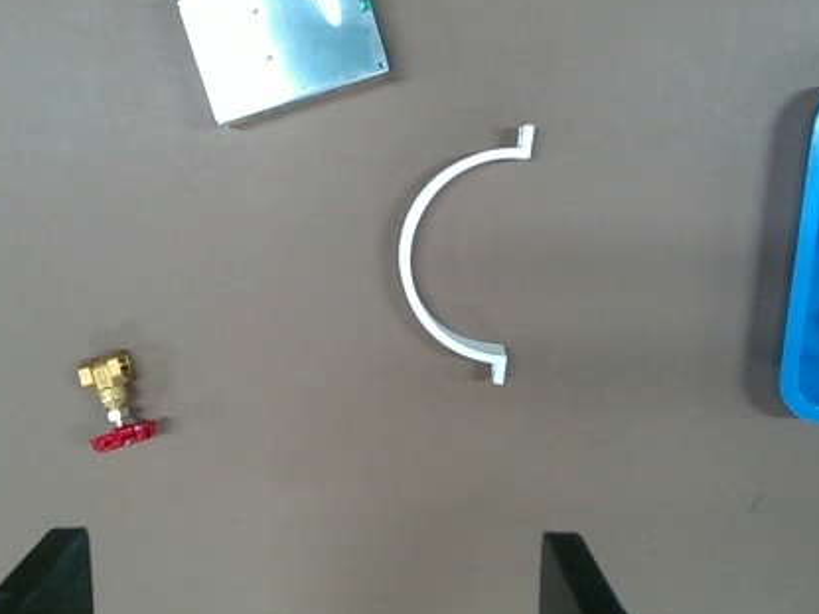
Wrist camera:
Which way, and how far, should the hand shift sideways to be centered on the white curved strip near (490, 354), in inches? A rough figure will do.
right 4 in
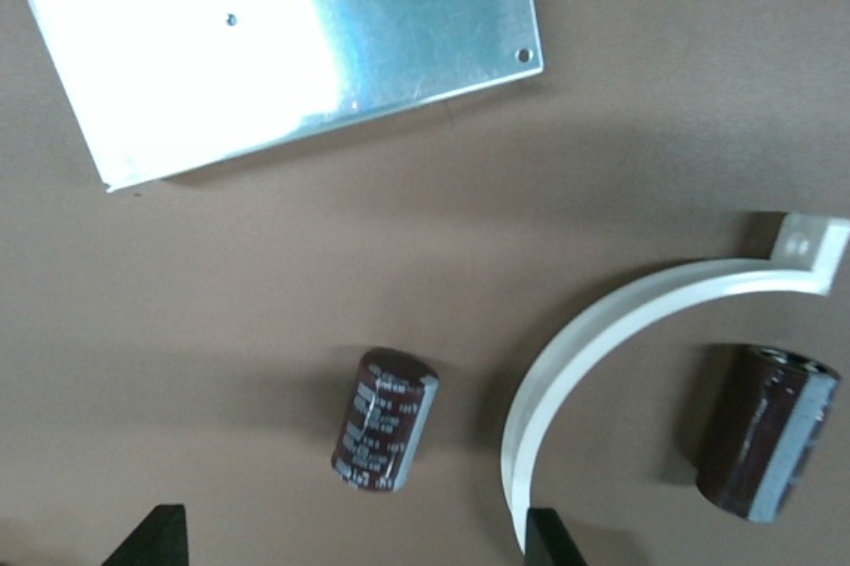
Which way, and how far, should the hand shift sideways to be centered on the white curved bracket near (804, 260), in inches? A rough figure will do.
right 6 in
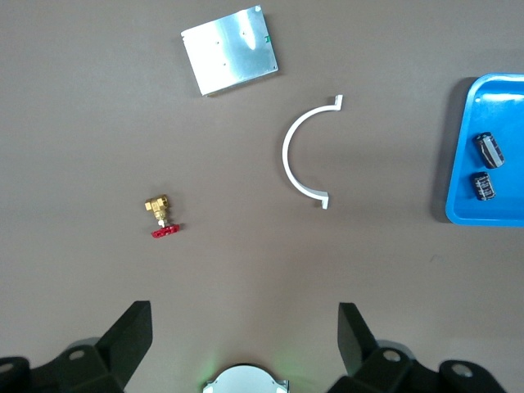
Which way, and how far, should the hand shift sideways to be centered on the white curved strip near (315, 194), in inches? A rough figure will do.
right 4 in
